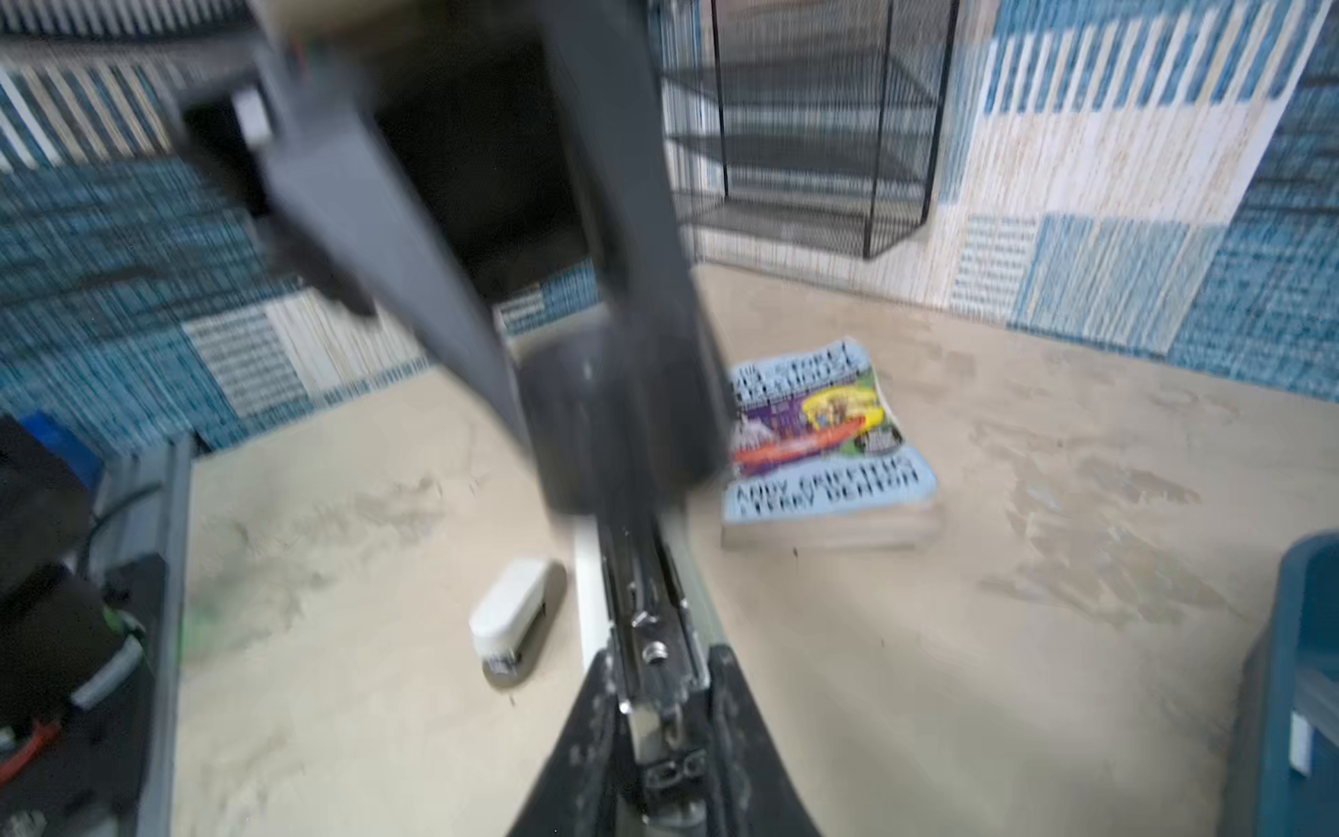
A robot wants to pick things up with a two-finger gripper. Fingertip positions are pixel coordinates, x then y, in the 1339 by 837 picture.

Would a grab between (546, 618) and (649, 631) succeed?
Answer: No

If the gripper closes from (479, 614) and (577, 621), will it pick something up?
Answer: Yes

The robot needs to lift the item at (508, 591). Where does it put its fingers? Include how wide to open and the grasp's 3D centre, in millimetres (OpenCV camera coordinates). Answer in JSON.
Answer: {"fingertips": [[475, 691], [570, 559]], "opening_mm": 84, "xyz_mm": [-76, 109, 267]}

